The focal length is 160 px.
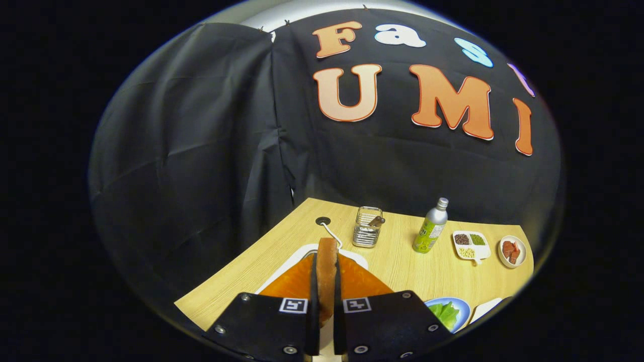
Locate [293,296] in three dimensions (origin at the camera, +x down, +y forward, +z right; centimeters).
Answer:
(7.2, 7.3, -1.9)

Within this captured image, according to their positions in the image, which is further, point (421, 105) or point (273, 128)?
point (273, 128)

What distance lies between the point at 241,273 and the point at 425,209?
0.724 metres

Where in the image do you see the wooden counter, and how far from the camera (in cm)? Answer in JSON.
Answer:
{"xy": [402, 272], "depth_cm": 33.2}

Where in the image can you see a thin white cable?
[332, 234]

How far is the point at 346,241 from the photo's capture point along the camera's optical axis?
0.461 meters

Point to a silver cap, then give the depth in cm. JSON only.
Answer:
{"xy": [443, 203], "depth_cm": 32.2}

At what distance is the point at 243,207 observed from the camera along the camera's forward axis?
729mm

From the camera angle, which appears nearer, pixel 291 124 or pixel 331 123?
pixel 331 123

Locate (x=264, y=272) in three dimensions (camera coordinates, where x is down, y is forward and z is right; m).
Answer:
(0.242, 0.338, -0.152)

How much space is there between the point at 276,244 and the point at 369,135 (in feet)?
1.869

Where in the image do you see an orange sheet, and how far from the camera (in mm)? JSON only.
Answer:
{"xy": [362, 284], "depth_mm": 88}

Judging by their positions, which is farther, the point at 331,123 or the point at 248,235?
the point at 248,235

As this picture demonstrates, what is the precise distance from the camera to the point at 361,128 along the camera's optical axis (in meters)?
0.630

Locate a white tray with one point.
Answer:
(302,252)

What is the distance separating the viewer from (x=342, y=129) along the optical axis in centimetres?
67.7

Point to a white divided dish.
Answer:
[470, 244]

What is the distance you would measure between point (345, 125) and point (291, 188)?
0.513 metres

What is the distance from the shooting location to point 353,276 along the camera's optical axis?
9.9 cm

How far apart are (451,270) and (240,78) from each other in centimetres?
112.1

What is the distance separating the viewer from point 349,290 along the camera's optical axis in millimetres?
81

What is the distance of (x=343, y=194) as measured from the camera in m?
0.842

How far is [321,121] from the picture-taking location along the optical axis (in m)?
0.713
